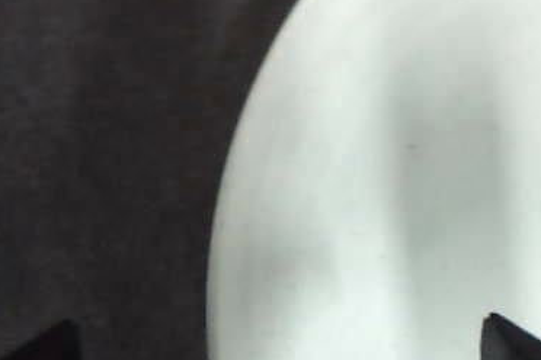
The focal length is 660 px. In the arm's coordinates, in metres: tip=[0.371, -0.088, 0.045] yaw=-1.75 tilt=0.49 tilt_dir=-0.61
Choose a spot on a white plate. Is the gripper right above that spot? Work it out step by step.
White plate: at (506, 121)
Going straight down, the gripper lands at: (278, 329)
Error right in the image ≈ 0.059 m
Error up in the image ≈ 0.045 m
Image right, in the arm's axes = (cos(yaw), sin(yaw)) = (cos(-1.75), sin(-1.75)) = (-0.178, -0.984)
Image up, in the arm's axes = (-sin(yaw), cos(yaw)) = (0.984, -0.178)
Move = error right × image right + error up × image up = 0.059 × (-0.178, -0.984) + 0.045 × (0.984, -0.178) = (0.034, -0.066) m
Goal = tip + move = (0.371, -0.088) + (0.034, -0.066) = (0.405, -0.154) m
Distance to move = √(0.034² + (-0.066)²) = 0.074 m
Lined up (within 0.02 m)? 0.074 ≥ 0.02, so no
